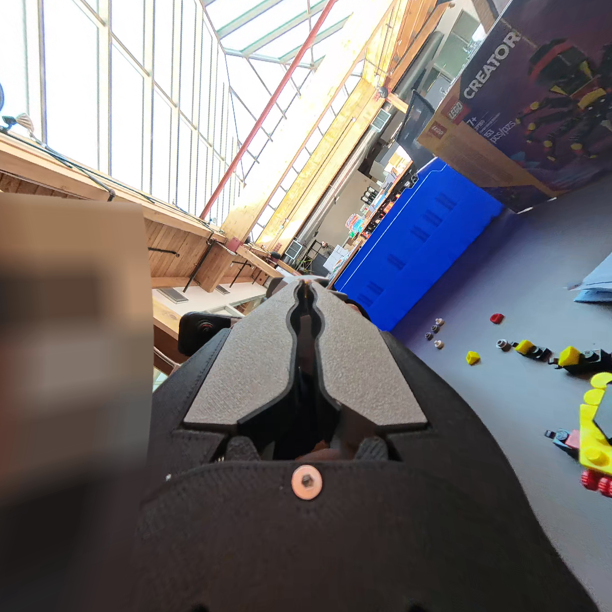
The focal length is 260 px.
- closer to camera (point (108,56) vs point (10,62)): Point (10,62)
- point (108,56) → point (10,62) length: 1.4 metres
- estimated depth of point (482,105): 0.2 metres
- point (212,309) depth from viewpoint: 4.9 metres
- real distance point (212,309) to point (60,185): 2.8 metres
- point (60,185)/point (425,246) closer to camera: Point (425,246)
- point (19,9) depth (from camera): 2.5 metres
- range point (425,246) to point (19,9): 4.7 metres
